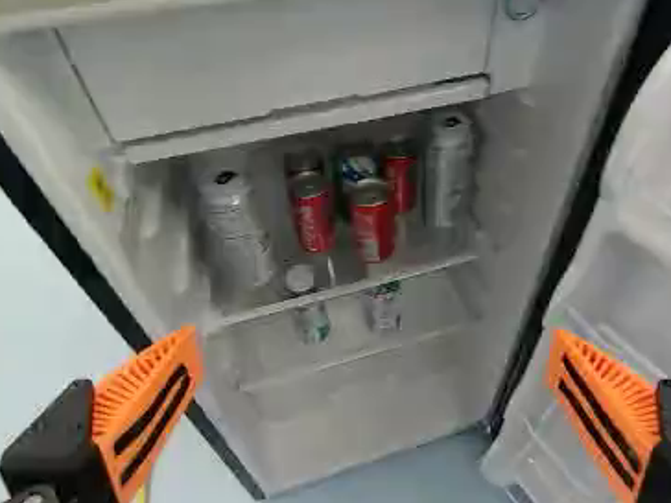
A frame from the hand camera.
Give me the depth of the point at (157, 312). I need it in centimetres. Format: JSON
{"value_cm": 41.7}

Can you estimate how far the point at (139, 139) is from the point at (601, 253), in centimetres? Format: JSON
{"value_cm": 39.3}

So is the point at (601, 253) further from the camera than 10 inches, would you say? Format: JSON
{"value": true}

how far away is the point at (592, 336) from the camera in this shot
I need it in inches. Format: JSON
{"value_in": 15.1}

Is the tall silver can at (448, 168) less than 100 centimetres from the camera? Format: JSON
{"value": true}

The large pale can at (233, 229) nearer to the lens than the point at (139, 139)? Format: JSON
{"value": false}

